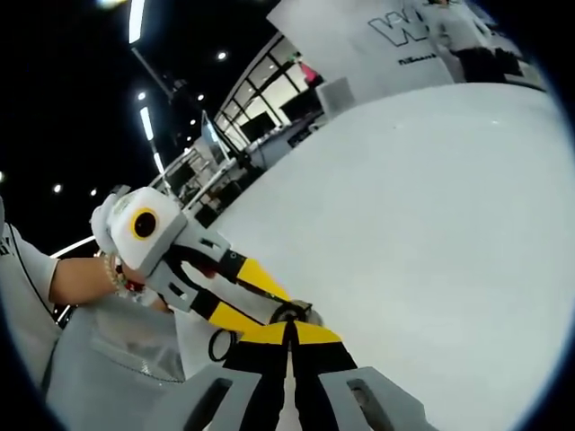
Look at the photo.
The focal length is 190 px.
The estimated depth of pixel (305,65) from the camera is 66.1 in.
Between pixel (366,328) and pixel (417,233), the more distant from the lens is pixel (417,233).
Pixel (135,197) appears at a camera distance of 4.7 in.
Between pixel (419,254) and pixel (362,94), the one lying at greater depth is pixel (362,94).
